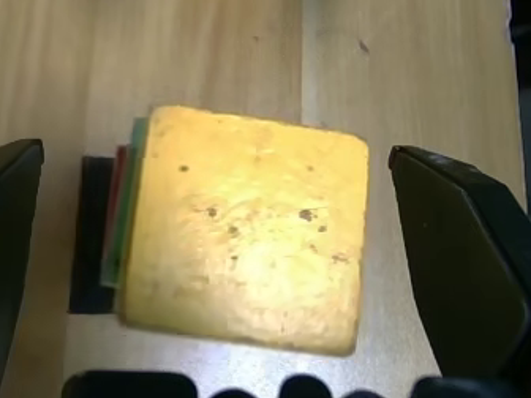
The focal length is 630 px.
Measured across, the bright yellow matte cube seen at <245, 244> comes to 0.039 m.
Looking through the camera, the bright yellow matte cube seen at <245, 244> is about 0.105 m away.
